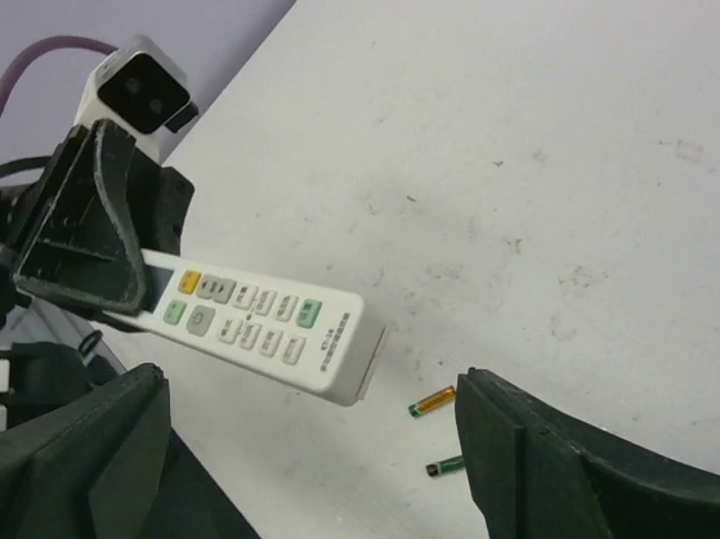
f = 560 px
Is the gold-orange battery at <442, 398> to the right of the gripper? (yes/no)
Answer:
Yes
Looking at the picture, would you say the gold-orange battery at <442, 398> is left or right of the white remote control at <298, 331>?
Answer:
Right
Does moving the white remote control at <298, 331> to where the gold-orange battery at <442, 398> is mean moving it farther from the camera or closer to the camera?
Answer:
Farther
